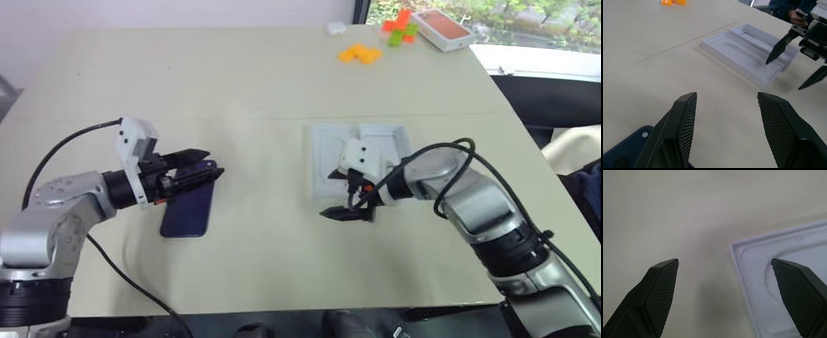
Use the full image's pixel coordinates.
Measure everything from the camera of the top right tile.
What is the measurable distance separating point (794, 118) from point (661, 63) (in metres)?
0.222

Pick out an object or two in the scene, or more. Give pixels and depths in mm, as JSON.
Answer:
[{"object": "phone", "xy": [624, 156], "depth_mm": 134}]

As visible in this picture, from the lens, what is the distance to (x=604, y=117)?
0.156 meters

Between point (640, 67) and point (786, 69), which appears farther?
point (786, 69)

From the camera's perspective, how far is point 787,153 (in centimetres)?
6.3

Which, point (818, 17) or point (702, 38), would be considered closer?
point (818, 17)

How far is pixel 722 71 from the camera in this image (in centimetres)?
25.8

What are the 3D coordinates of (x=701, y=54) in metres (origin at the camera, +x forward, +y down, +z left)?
(0.281, -0.063, 0.028)

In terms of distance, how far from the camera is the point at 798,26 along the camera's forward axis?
0.830ft

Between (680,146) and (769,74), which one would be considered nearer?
(680,146)

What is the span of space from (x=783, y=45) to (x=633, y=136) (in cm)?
29.1

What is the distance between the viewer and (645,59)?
23.7 cm

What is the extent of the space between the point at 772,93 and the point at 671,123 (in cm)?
21.8

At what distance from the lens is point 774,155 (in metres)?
0.076

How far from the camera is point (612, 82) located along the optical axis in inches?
7.56

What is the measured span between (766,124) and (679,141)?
5.5 centimetres

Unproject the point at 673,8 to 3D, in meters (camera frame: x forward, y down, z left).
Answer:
(0.408, -0.231, 0.126)

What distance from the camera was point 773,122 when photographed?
0.077 meters
